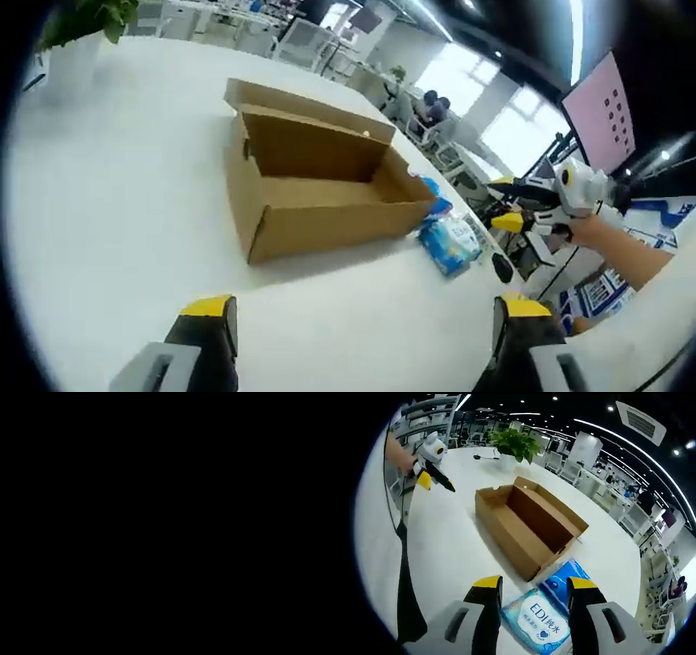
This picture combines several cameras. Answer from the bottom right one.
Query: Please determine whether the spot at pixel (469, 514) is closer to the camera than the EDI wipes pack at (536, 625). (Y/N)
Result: N
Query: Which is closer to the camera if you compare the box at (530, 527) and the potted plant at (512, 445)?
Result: Looks like the box.
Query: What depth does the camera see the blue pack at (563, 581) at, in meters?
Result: It's 0.221 m away.
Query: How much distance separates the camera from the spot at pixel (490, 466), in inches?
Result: I'd estimate 29.4 in.
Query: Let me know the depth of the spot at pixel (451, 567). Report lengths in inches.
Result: It's about 8.6 in away.
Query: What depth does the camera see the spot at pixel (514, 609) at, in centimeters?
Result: About 16.6 cm from the camera.
